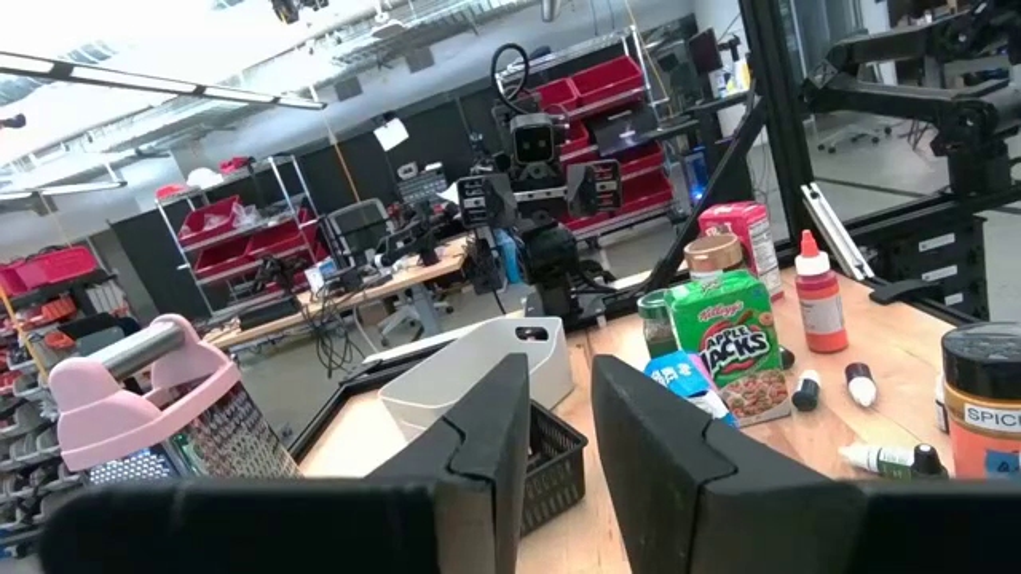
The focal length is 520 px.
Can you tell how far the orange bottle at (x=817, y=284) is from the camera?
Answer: About 47.9 cm
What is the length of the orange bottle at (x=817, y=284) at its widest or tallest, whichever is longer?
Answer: About 11.9 cm
